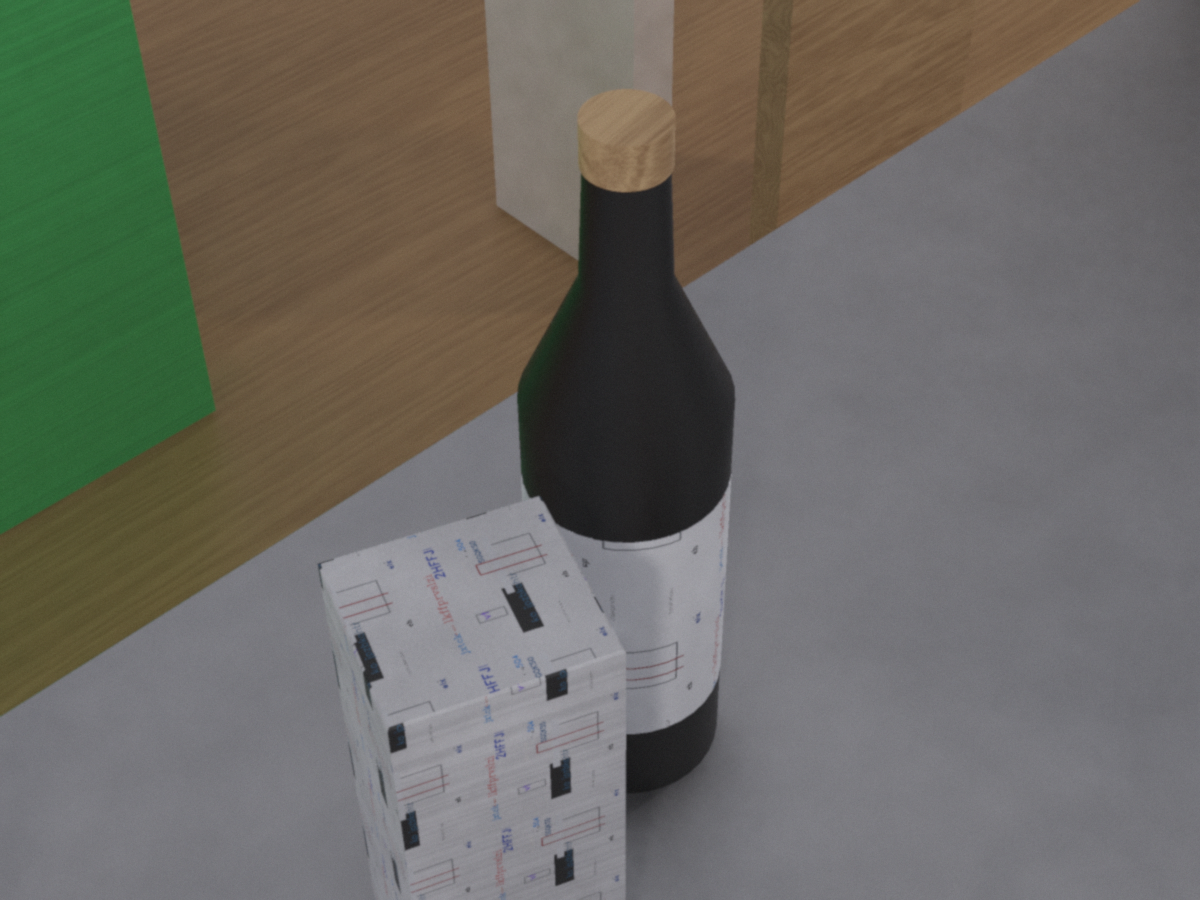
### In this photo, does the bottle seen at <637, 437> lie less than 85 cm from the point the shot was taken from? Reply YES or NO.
YES

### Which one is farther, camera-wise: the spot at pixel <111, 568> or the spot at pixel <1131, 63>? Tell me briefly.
The spot at pixel <111, 568> sits farther back.

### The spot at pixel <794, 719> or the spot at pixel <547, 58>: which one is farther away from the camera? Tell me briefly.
The spot at pixel <547, 58> sits farther back.

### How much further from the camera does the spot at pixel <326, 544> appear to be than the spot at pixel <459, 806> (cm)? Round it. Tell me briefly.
About 28 cm further away.

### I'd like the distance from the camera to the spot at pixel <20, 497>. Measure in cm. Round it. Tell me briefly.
201 cm.

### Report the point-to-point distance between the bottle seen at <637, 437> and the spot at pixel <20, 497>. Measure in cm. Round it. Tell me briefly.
That's roughly 152 cm.

